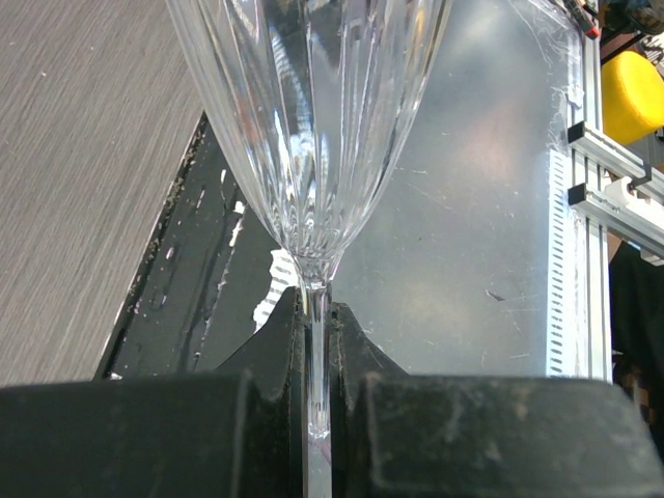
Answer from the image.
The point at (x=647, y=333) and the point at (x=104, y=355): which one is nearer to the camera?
point at (x=104, y=355)

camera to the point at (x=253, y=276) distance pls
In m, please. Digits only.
0.408

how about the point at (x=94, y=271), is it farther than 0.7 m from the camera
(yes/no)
no

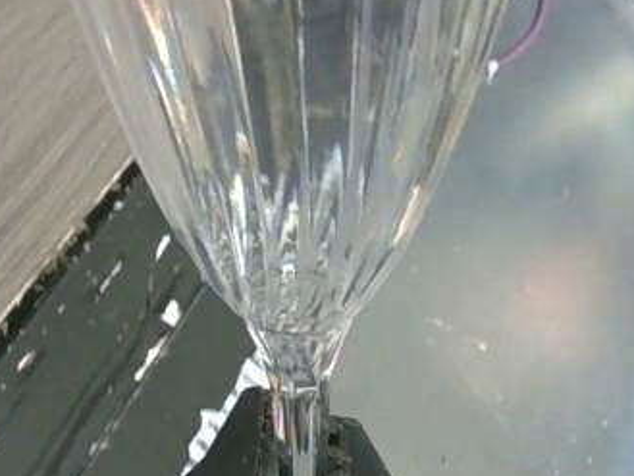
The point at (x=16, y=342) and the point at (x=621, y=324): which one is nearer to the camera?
point at (x=16, y=342)

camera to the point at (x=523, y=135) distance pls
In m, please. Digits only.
0.641

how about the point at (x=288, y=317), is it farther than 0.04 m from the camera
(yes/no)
yes

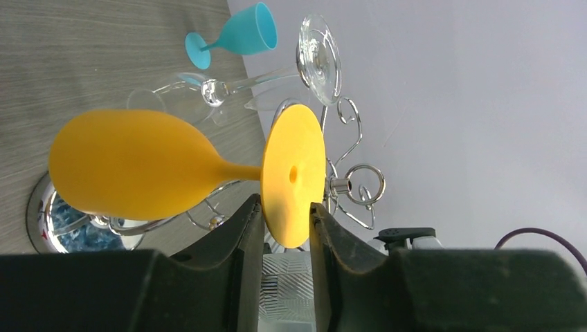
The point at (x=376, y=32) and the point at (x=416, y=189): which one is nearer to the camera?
point at (x=376, y=32)

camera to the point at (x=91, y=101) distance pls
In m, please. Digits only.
0.404

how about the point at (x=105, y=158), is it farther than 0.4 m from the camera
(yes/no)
no

